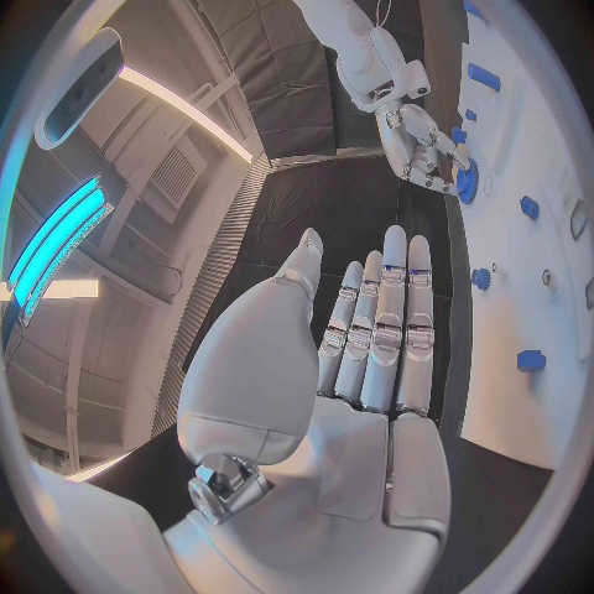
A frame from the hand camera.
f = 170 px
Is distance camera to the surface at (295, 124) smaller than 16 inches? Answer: Nope
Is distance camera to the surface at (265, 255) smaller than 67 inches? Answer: Yep
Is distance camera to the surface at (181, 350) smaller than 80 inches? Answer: Yep
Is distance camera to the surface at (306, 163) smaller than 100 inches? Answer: Yep
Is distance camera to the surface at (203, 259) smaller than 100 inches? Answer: Yep
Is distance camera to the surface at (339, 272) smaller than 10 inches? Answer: Nope
